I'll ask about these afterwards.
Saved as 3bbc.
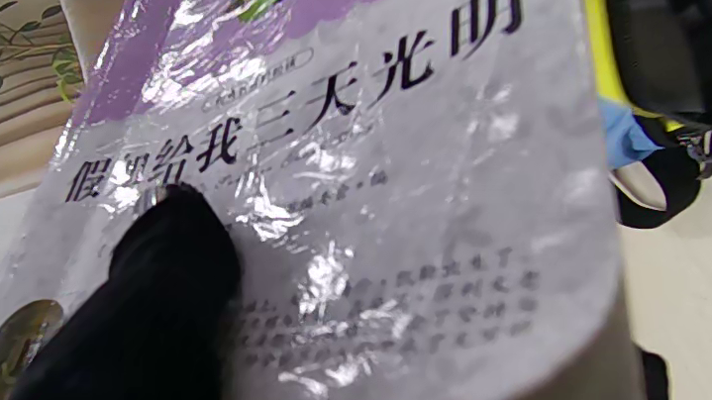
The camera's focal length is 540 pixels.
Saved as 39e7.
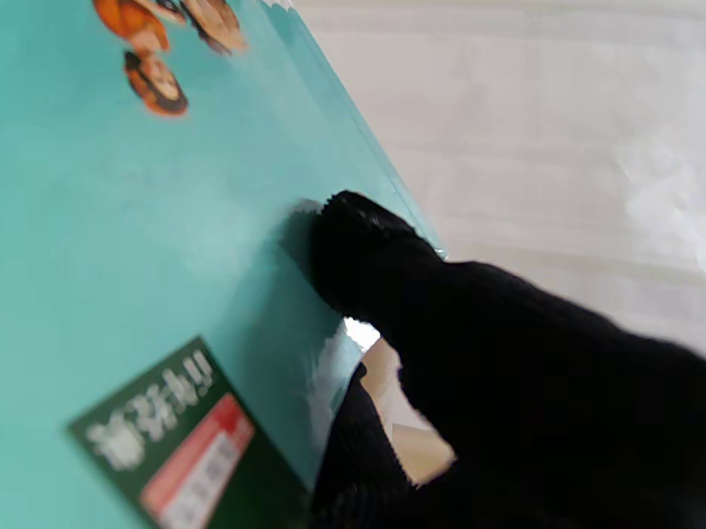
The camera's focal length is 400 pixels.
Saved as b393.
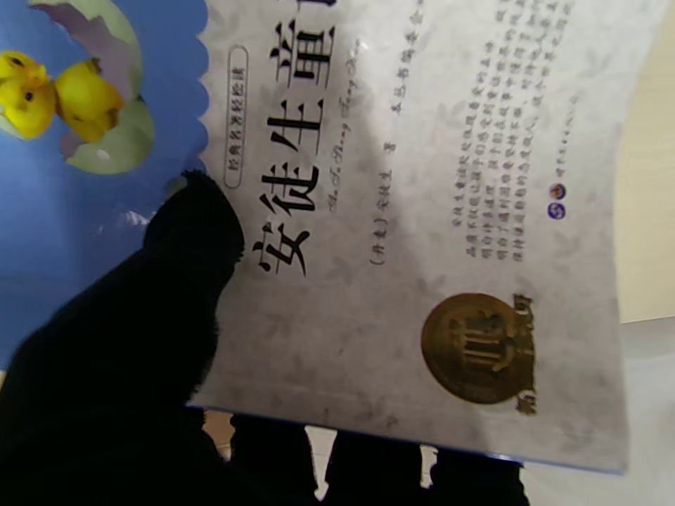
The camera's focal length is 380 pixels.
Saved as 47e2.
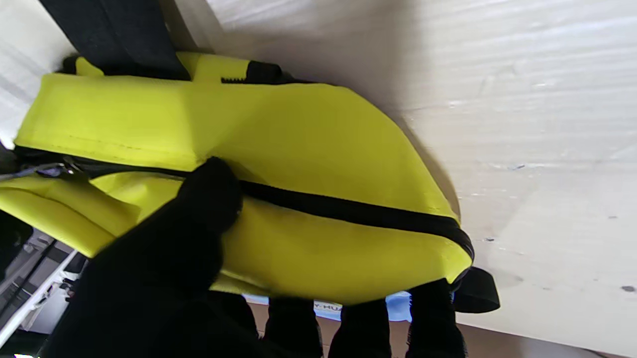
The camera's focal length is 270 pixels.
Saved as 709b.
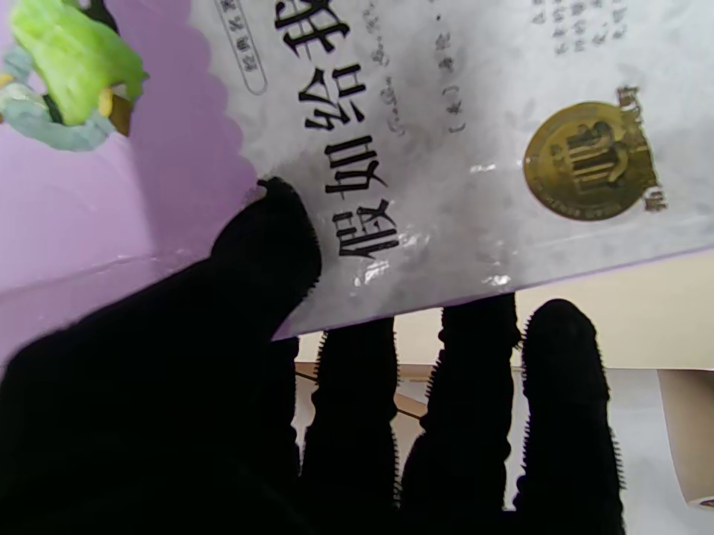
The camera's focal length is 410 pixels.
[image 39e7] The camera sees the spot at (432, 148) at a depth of 54.6 centimeters.
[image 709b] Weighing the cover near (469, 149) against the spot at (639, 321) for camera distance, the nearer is the cover near (469, 149).
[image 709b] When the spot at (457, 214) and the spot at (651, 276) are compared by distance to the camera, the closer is the spot at (457, 214).
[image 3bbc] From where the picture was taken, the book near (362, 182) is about 10.0 centimeters away.
